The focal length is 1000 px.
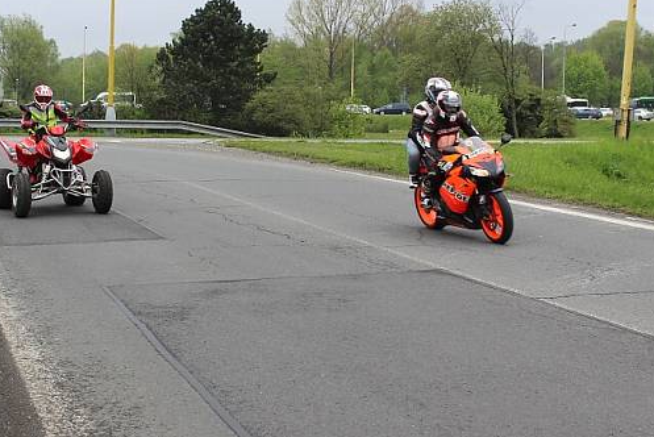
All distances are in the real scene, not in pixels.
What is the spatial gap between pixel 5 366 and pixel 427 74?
6890cm

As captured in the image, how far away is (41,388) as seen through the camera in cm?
553

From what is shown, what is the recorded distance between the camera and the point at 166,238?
11.2 metres

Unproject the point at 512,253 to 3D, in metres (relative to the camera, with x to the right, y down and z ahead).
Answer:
(1.95, 0.36, 10.57)

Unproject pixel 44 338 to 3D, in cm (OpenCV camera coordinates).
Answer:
(-188, 80, 664)

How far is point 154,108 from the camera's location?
1880 inches

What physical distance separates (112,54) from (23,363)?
3676 cm

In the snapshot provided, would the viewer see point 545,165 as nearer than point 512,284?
No

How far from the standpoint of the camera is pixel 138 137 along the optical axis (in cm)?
3885

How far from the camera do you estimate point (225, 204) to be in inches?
569

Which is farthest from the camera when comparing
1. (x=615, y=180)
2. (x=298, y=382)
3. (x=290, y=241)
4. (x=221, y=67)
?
(x=221, y=67)

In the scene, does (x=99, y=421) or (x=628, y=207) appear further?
(x=628, y=207)

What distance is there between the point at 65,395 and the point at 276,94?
3949cm

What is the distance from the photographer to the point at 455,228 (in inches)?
499

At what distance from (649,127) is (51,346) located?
238 feet

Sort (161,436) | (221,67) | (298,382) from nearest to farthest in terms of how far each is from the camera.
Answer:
(161,436), (298,382), (221,67)

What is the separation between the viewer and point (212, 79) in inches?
1886

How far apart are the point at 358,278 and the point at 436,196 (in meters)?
3.46

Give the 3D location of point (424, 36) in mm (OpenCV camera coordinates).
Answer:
(7215, -13511, 73920)

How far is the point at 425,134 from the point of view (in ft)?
40.6

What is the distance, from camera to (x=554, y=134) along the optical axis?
58007mm

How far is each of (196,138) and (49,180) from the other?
24.7 meters

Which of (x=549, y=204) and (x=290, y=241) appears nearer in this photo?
(x=290, y=241)
